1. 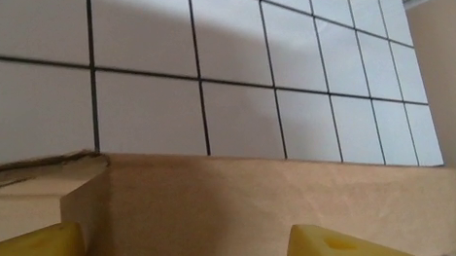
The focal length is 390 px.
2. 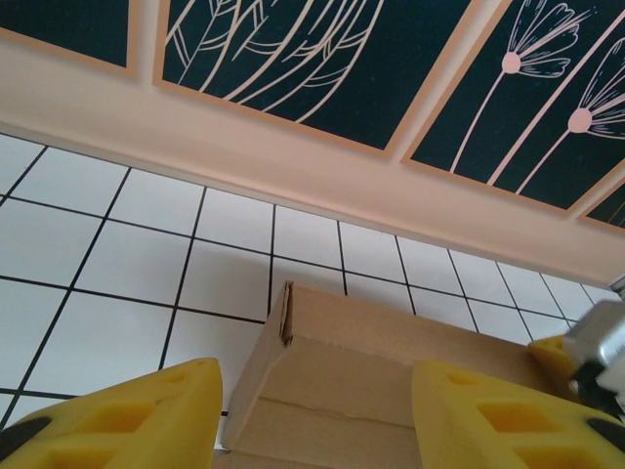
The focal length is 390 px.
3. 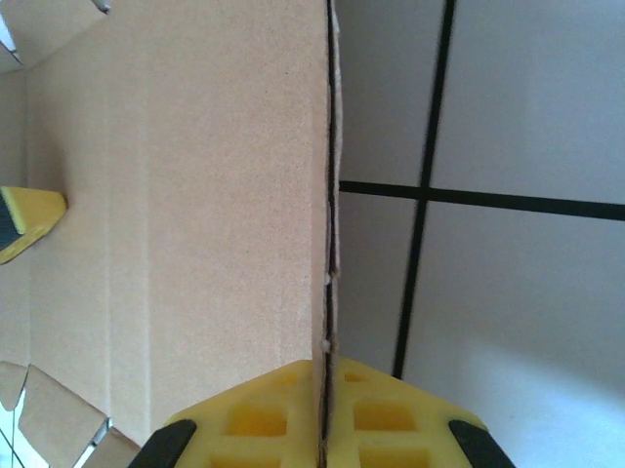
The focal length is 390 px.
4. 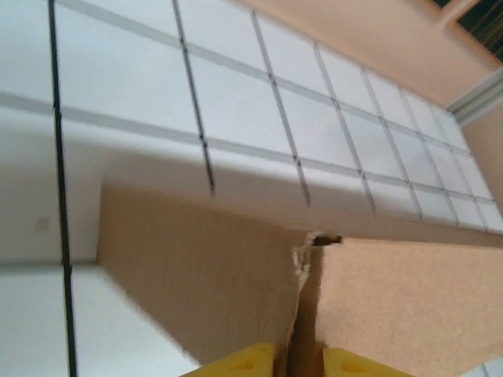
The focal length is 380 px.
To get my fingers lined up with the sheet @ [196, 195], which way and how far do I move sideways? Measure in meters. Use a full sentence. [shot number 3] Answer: Measured sideways from the fingers, the position of the sheet @ [196, 195] is 0.060 meters to the left.
